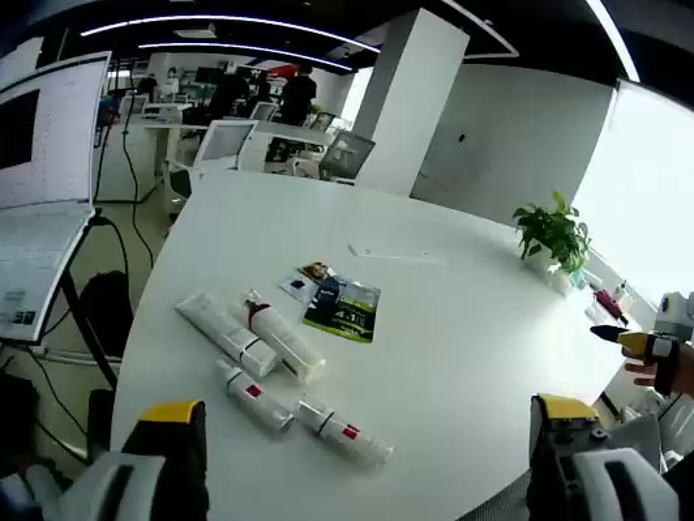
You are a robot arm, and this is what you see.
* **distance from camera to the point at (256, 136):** 6.8 ft
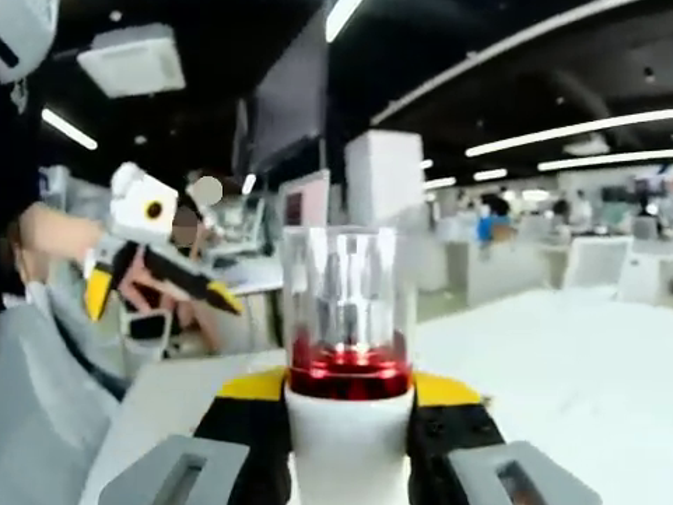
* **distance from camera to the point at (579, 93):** 8.0 ft
